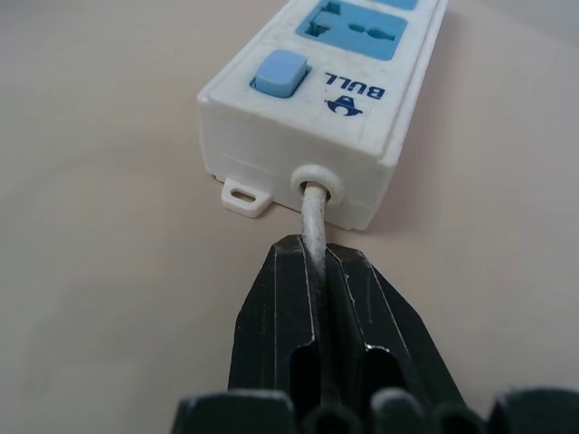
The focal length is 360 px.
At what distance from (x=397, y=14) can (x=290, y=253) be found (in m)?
0.139

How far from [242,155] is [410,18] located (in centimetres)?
10.9

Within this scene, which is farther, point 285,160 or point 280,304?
point 285,160

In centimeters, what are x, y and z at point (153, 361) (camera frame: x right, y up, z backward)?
(-3.6, -3.9, -9.6)

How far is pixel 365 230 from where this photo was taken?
131 millimetres

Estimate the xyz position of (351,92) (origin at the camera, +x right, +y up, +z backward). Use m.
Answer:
(0.021, 0.039, -0.111)

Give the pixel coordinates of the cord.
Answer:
[313, 218]

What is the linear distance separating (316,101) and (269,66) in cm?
1.9

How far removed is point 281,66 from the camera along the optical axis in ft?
0.361

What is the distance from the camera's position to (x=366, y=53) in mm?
132

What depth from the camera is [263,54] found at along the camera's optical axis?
0.118 metres

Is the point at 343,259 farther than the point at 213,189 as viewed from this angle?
No

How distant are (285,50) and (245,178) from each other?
0.147ft

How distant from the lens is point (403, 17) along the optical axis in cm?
16.0

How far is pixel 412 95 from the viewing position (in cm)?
12.5

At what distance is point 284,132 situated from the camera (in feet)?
0.356

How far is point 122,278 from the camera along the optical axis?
0.109 meters
